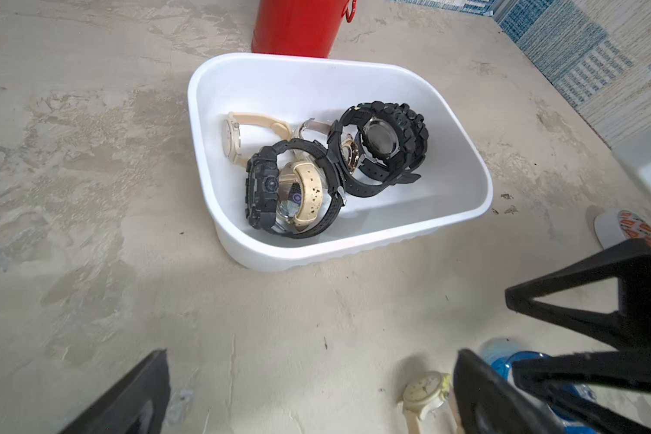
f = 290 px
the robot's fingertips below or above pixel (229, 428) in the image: above
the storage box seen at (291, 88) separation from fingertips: 222 mm
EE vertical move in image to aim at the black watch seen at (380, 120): up
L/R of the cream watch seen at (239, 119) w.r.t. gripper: left
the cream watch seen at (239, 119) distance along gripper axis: 197 mm
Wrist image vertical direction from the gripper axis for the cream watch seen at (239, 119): up
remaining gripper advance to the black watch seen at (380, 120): 205 mm
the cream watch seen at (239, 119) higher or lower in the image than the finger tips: higher
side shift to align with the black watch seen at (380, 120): right: 62 mm
